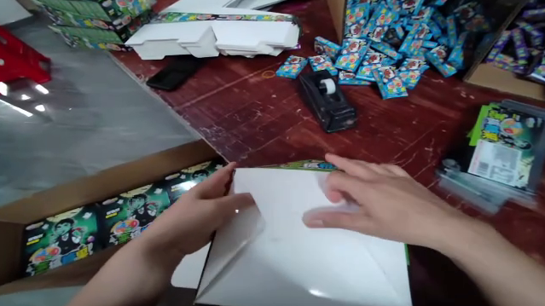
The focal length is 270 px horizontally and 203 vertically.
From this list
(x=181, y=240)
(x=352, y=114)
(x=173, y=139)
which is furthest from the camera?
(x=173, y=139)

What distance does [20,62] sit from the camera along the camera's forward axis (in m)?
1.622

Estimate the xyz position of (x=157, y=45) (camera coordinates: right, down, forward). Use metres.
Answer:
(-0.271, -0.338, 0.614)

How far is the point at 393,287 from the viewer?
0.924 ft

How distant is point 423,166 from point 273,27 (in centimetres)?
48.1

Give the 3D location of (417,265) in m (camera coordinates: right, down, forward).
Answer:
(0.189, 0.194, 0.371)

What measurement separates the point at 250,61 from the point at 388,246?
0.581 metres

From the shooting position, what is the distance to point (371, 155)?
47.2 cm

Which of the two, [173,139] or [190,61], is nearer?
[190,61]

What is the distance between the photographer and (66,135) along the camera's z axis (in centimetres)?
147.9

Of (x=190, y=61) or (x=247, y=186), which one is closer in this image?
(x=247, y=186)

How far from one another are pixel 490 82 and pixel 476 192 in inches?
12.75

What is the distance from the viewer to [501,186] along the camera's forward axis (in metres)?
0.399

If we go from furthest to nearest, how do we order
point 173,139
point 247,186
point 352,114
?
point 173,139 > point 352,114 > point 247,186

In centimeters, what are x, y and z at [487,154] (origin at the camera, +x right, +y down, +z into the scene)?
(32.9, 0.2, 42.1)

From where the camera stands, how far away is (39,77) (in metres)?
1.710

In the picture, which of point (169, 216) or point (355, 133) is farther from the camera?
point (355, 133)

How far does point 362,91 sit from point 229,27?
353mm

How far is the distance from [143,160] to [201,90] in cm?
31.2

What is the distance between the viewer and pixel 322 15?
2.508ft

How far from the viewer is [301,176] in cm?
34.5

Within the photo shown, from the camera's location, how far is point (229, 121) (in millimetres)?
540

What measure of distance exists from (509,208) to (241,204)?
384mm
